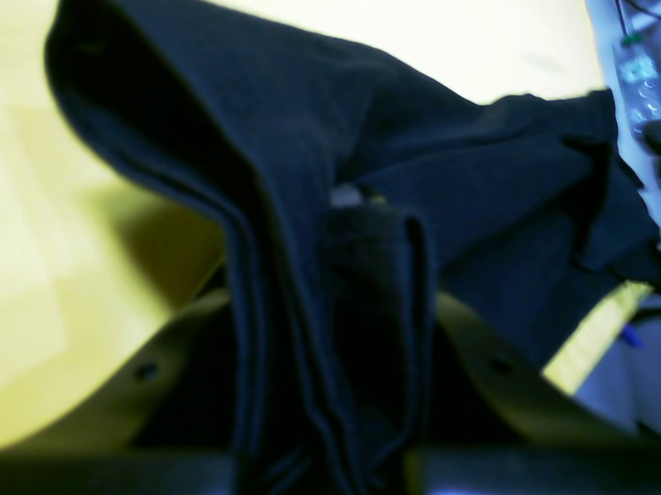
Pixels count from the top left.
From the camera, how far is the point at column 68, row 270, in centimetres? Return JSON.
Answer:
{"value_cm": 11.1}
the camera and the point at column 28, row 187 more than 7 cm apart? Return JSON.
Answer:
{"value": true}
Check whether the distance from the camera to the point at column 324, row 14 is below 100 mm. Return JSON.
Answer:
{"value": false}
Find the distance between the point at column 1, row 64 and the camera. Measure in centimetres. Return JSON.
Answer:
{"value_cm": 10.7}
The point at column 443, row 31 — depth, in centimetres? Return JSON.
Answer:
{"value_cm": 28.2}
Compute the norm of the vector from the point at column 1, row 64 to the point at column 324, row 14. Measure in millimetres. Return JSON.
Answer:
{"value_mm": 139}
